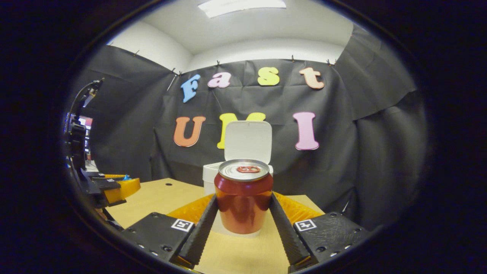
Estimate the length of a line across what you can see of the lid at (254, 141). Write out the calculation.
Real size ~ 19.3 cm
Endpoints: (225, 140), (271, 143)
Apparent size = sqrt((271 - 225)**2 + (143 - 140)**2) = 46 px
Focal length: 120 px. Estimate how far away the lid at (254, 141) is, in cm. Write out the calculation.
Distance = focal length * real size / apparent size = 120 * 19.3 / 46 = 50.3 cm
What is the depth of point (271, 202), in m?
0.118
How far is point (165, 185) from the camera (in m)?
0.717
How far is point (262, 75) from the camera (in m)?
0.925
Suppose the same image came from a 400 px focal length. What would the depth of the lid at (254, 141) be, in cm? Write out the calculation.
Distance = focal length * real size / apparent size = 400 * 19.3 / 46 = 167.8 cm
